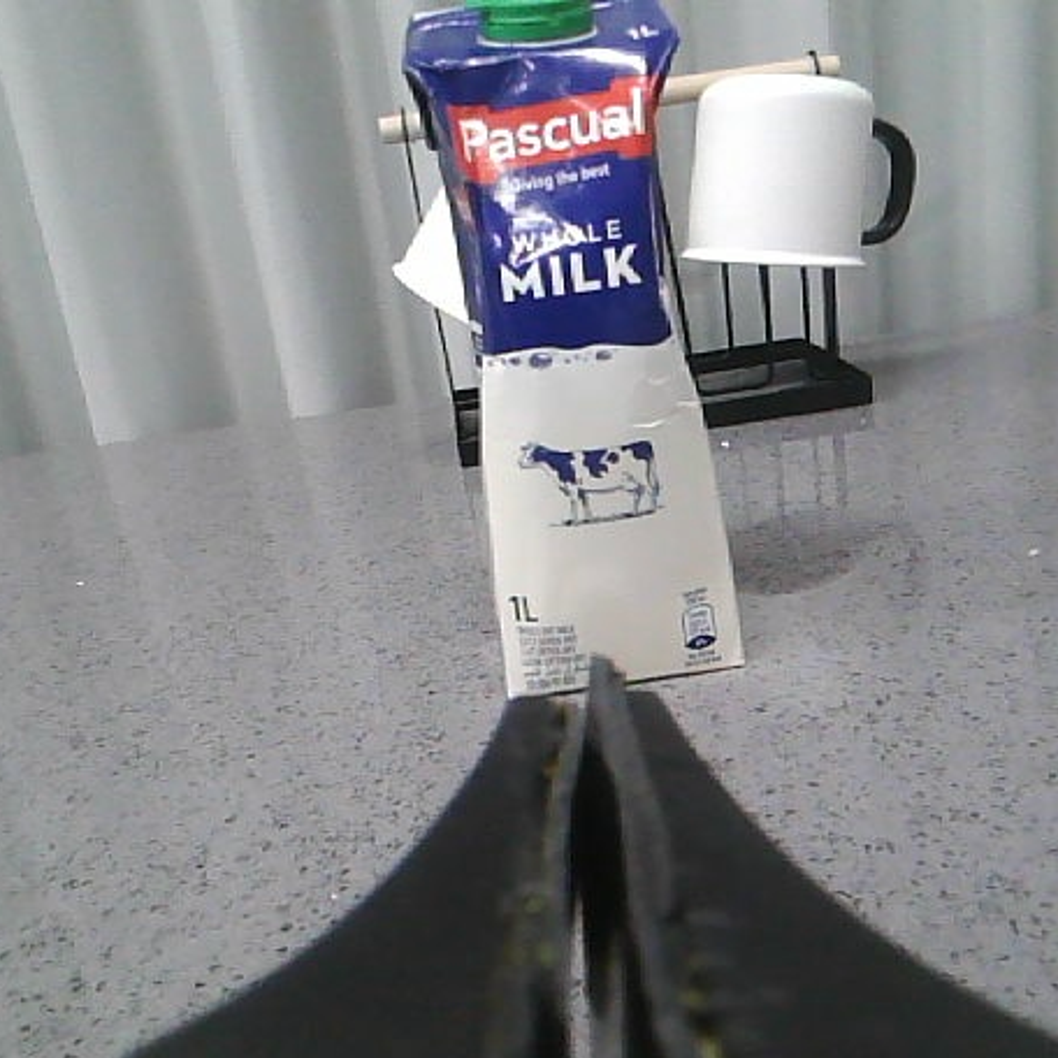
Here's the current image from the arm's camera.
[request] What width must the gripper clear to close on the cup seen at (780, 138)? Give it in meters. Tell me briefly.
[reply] roughly 0.085 m
